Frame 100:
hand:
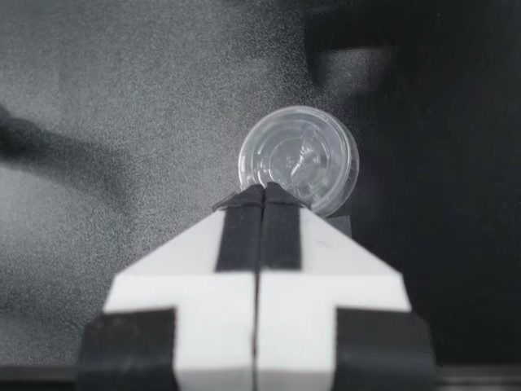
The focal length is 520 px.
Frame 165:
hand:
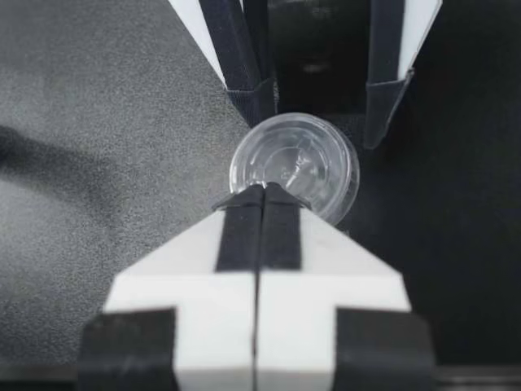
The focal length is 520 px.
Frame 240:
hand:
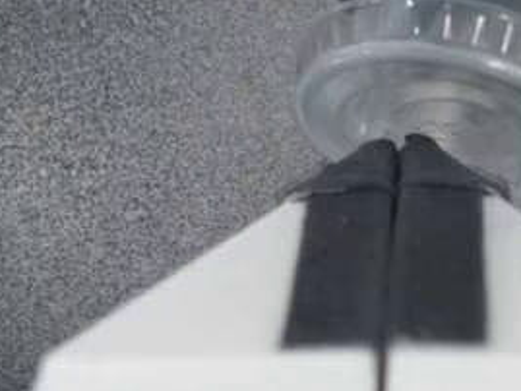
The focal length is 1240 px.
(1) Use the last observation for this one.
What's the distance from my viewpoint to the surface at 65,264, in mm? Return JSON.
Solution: {"result_mm": 212}
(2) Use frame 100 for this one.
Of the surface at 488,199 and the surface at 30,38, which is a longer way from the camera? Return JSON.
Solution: {"result": "surface at 30,38"}
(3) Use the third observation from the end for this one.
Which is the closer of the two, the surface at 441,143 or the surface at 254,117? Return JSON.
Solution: {"result": "surface at 441,143"}
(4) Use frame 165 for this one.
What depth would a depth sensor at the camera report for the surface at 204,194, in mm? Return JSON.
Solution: {"result_mm": 230}
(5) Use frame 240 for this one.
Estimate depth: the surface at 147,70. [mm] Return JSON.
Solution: {"result_mm": 212}
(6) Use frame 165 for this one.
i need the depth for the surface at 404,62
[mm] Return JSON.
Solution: {"result_mm": 148}
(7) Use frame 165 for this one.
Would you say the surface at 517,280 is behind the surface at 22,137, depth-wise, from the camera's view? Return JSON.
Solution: {"result": false}
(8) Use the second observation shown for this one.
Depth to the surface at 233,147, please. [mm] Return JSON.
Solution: {"result_mm": 232}
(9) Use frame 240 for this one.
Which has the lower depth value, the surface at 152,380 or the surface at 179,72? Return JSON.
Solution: {"result": "surface at 152,380"}
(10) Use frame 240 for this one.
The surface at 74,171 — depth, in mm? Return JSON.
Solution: {"result_mm": 215}
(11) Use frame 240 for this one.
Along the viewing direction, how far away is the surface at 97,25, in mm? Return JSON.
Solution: {"result_mm": 218}
